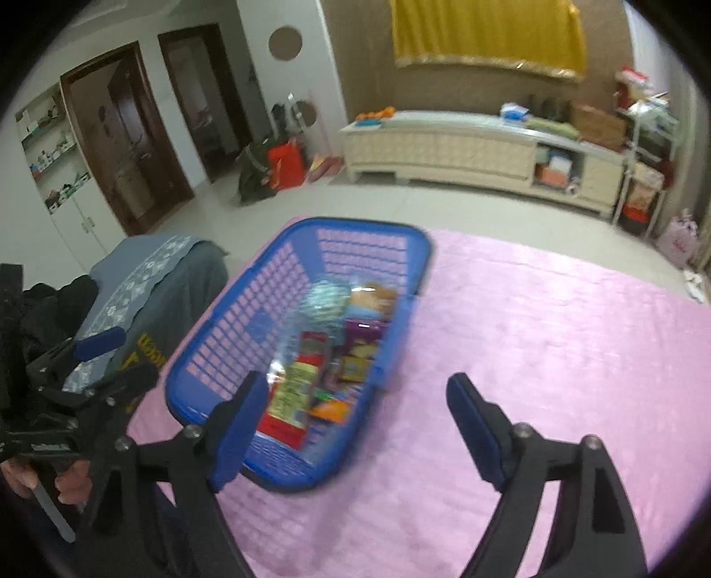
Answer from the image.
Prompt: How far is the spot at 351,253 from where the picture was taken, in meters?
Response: 0.335 m.

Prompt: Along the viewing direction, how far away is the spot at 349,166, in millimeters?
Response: 1505 mm.

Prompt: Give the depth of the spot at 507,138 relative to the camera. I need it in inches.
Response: 39.0 in.

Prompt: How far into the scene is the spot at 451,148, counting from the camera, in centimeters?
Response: 116.9 cm.

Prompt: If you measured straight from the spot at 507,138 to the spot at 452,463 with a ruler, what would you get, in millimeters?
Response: 1361 mm.

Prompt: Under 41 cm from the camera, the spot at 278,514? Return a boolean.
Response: True

